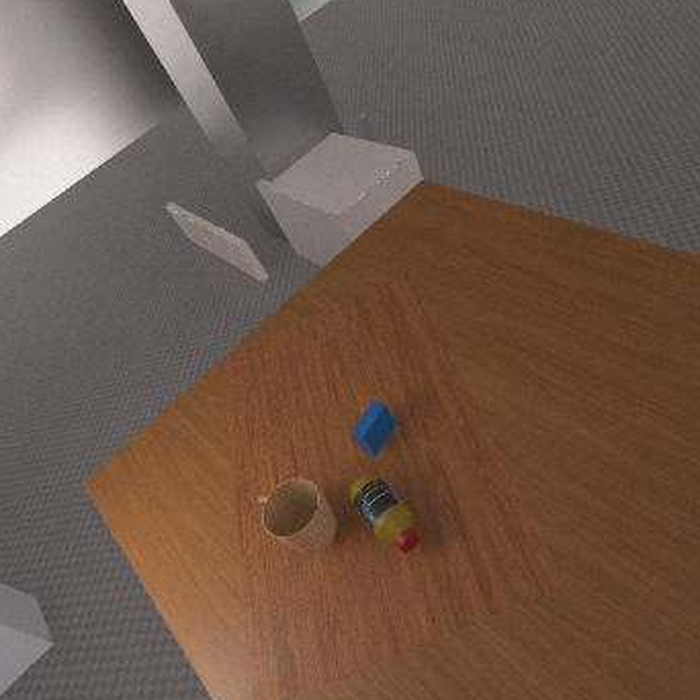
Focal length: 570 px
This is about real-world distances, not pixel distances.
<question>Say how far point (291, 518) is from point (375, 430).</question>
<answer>around 181 mm</answer>
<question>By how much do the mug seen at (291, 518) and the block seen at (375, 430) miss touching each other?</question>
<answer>around 98 mm</answer>
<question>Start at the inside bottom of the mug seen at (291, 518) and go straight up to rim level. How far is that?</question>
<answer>around 72 mm</answer>
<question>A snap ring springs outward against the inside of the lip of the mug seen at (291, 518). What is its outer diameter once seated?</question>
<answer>around 85 mm</answer>
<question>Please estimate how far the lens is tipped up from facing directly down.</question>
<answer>around 48°</answer>
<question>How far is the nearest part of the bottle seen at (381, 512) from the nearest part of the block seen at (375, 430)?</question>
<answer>around 55 mm</answer>
